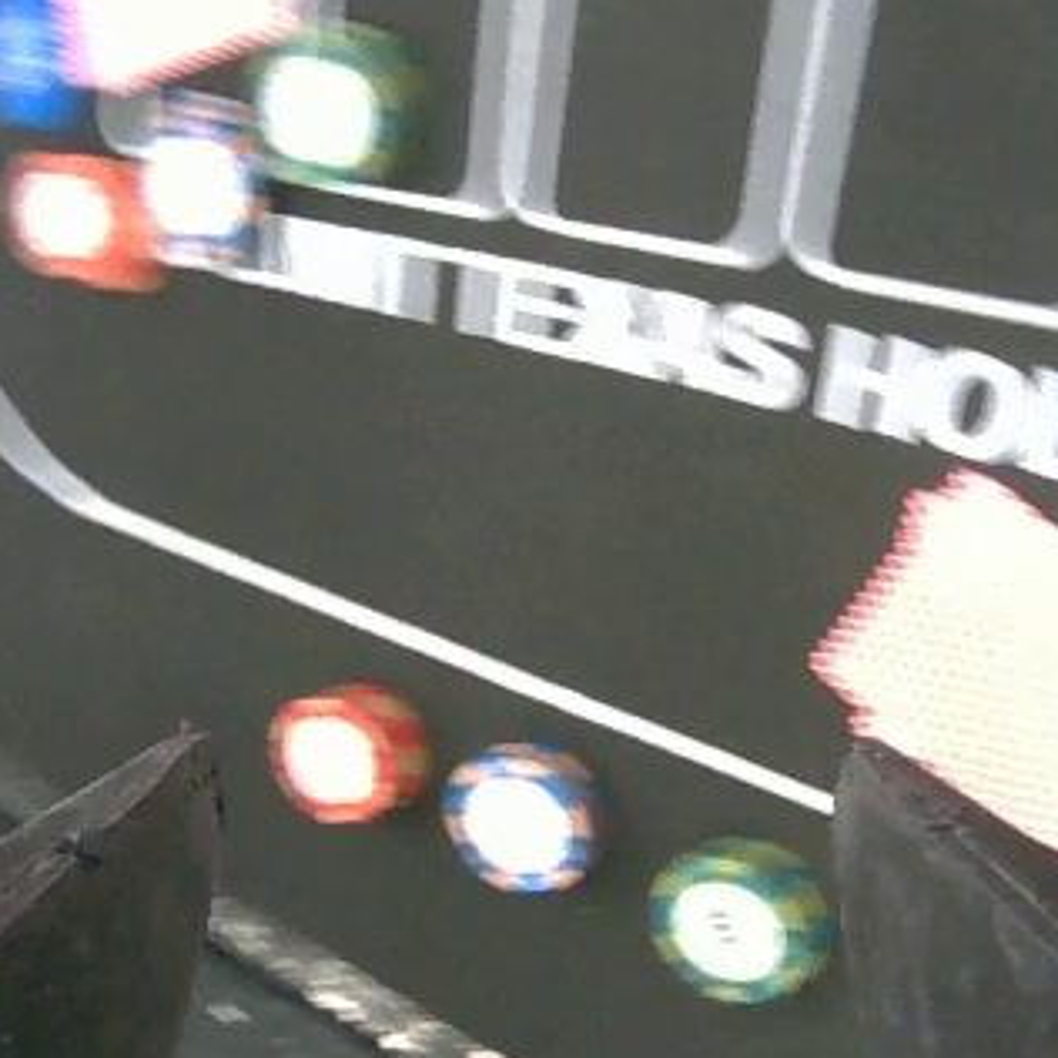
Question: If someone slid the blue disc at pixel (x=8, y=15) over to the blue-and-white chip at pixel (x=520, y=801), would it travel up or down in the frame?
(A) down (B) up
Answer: A

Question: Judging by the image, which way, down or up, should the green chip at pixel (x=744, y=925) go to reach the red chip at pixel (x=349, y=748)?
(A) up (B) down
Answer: A

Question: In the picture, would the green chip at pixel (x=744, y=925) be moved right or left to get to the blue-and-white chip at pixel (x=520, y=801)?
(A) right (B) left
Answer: B

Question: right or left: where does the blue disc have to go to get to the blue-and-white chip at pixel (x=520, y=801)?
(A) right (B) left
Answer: A

